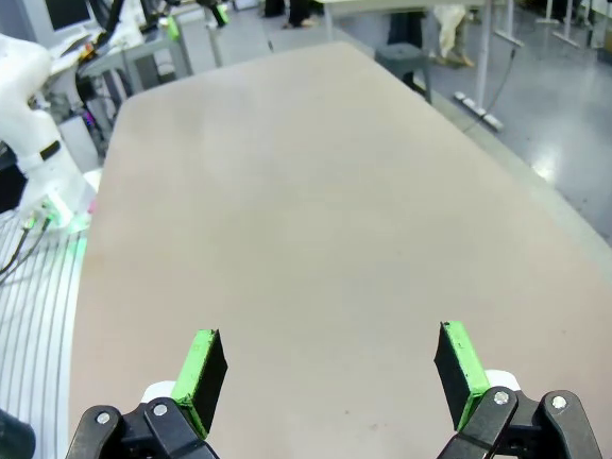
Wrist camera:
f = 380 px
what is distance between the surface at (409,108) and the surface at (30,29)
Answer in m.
I'd say 6.749 m.
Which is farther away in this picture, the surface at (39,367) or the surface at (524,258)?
The surface at (39,367) is further away.
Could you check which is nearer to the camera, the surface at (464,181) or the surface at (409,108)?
Looks like the surface at (464,181).
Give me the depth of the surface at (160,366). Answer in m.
Around 0.353 m.
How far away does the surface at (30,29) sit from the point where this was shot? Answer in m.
Somewhere near 4.482 m.
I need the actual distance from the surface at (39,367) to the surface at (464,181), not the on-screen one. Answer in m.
Just about 0.738 m.
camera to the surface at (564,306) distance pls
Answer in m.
The depth is 0.332 m.
